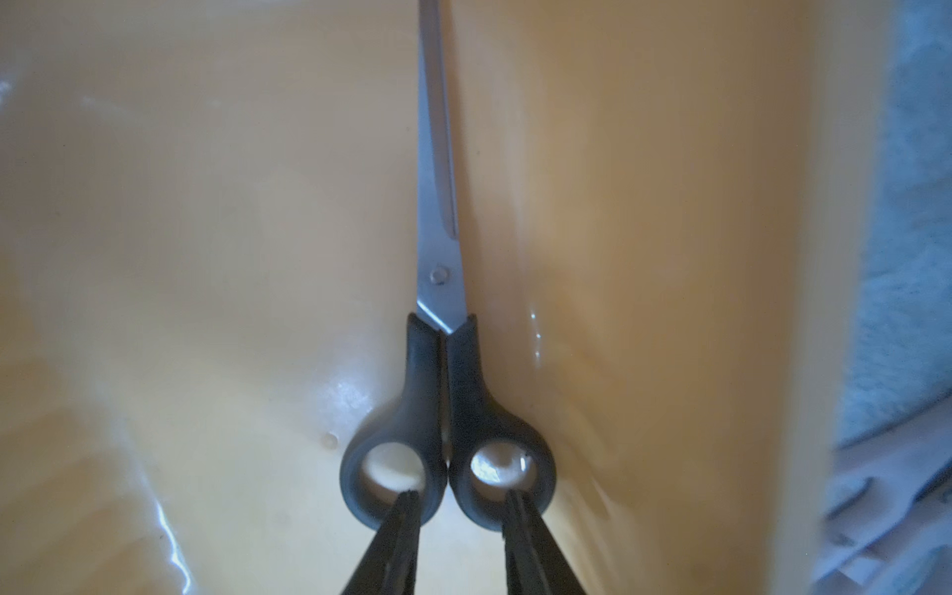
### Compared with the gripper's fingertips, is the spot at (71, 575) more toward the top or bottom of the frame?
bottom

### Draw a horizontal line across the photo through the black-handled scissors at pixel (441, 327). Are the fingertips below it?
yes

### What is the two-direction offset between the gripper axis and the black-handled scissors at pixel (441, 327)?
8 millimeters to the left, 38 millimeters up

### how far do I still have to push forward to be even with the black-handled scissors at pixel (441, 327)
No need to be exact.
1 inch

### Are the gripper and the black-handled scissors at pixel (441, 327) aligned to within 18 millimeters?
no

